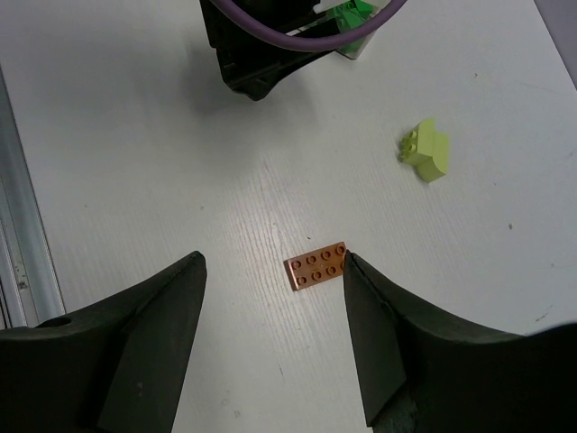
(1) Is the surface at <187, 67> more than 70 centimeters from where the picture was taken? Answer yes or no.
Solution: no
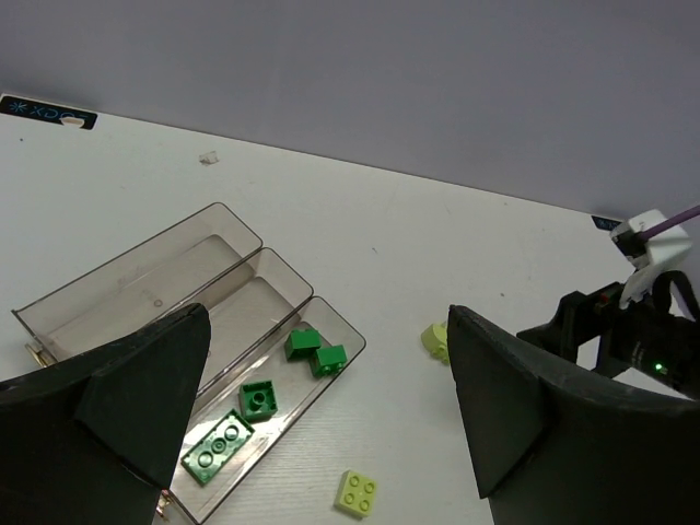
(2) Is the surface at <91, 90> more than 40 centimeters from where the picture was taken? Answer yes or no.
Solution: yes
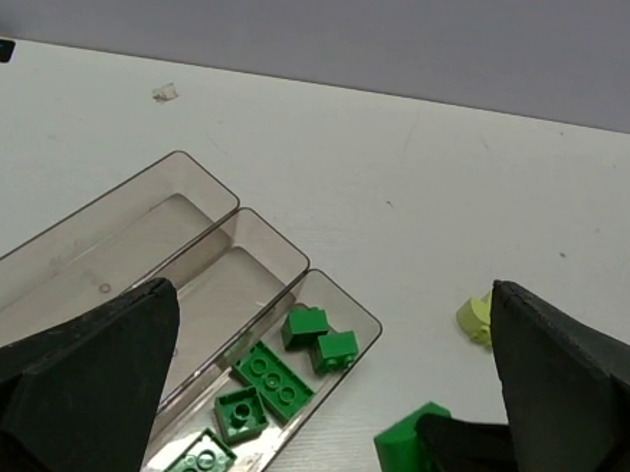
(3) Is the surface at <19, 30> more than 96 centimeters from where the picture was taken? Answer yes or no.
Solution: no
